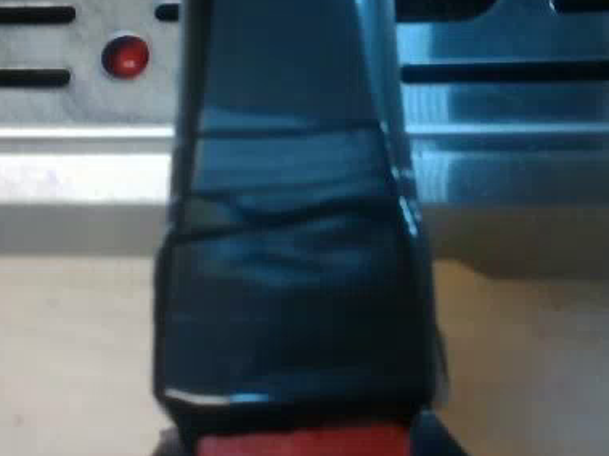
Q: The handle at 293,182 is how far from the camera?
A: 3.6 in
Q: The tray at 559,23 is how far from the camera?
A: 8.4 in
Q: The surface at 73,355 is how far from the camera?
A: 10.3 in
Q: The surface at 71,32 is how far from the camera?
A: 8.8 in
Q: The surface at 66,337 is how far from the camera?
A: 10.3 in
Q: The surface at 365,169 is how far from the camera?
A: 3.6 in
